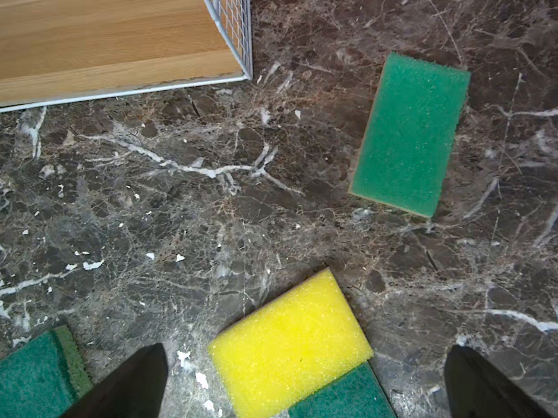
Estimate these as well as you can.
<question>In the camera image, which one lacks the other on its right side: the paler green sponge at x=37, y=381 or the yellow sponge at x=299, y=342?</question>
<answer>the yellow sponge</answer>
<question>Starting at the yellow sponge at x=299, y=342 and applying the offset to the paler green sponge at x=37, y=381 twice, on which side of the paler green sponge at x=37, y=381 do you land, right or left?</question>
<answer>left</answer>
